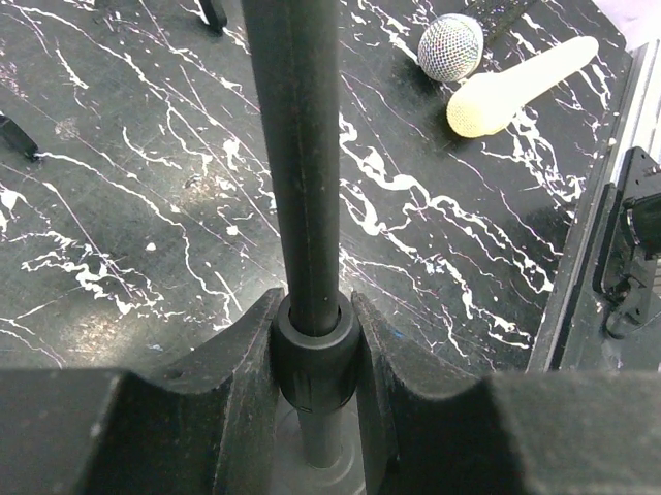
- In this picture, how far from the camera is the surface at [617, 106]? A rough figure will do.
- 467mm
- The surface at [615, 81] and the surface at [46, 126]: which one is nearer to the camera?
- the surface at [46, 126]
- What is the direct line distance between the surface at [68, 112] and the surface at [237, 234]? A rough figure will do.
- 118mm
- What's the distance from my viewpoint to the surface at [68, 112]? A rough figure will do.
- 231mm
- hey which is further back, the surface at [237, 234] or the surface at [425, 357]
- the surface at [237, 234]
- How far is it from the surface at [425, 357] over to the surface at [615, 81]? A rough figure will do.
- 557mm
